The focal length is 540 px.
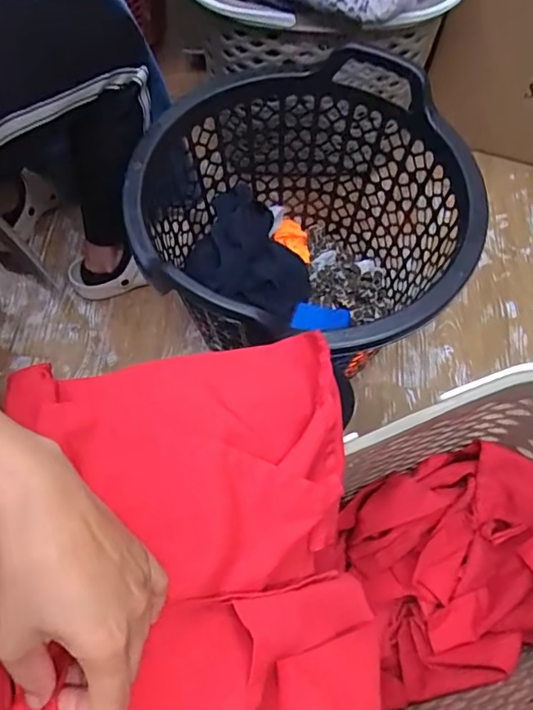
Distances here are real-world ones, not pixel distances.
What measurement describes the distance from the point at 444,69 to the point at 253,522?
3.004ft

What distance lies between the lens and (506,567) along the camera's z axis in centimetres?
69.8

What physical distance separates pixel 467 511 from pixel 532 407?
0.191 metres

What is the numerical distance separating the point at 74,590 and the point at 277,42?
2.550 feet

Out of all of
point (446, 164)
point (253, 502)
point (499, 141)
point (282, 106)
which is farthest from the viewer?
point (499, 141)

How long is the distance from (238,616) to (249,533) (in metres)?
0.061

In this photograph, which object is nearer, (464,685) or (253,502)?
(253,502)

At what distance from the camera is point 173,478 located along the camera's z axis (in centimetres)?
42.3

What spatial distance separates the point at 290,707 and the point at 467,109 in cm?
104.3

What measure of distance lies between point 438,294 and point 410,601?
16.74 inches

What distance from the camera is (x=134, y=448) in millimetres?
419

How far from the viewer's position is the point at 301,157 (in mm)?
893

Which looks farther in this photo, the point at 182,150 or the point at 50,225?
the point at 50,225

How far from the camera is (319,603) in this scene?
482 millimetres

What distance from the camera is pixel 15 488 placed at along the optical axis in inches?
10.93

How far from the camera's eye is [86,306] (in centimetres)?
102.4

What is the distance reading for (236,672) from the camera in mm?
386

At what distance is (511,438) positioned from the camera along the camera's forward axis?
2.187ft

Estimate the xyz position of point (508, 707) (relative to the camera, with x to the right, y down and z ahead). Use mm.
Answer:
(262, 381, 579)

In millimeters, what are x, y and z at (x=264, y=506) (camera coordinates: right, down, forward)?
(-1, 127, 449)

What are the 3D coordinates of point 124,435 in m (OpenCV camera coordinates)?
(-0.111, 0.063, 0.420)

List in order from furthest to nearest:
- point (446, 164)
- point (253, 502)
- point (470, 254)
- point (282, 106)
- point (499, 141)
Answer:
point (499, 141)
point (282, 106)
point (446, 164)
point (470, 254)
point (253, 502)
